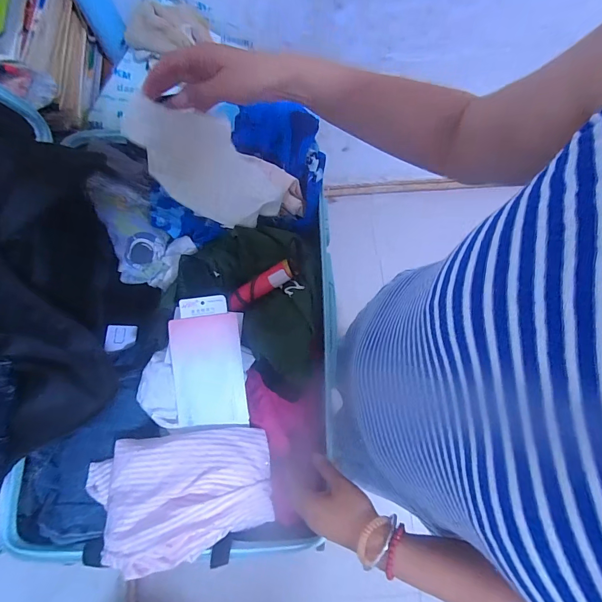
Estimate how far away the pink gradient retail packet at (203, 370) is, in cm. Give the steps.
Edge pixels: (201, 316), (214, 425)
Actual size ≈ 16.0 cm
Apparent size = √((214 - 201)² + (425 - 316)²) = 110 px
Focal length ≈ 360 px
Depth = focal length × actual size / apparent size = 360 × 16.0 / 110 = 52.4 cm
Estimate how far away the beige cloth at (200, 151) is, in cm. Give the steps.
Edge pixels: (133, 95), (276, 216)
Actual size ≈ 26.6 cm
Apparent size = √((276 - 133)² + (216 - 95)²) = 187 px
Depth = focal length × actual size / apparent size = 360 × 26.6 / 187 = 51.2 cm
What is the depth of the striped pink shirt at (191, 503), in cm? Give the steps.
Edge pixels: (86, 491), (269, 455)
Actual size ≈ 24.4 cm
Apparent size = √((269 - 86)² + (491 - 455)²) = 187 px
Depth = focal length × actual size / apparent size = 360 × 24.4 / 187 = 47.0 cm
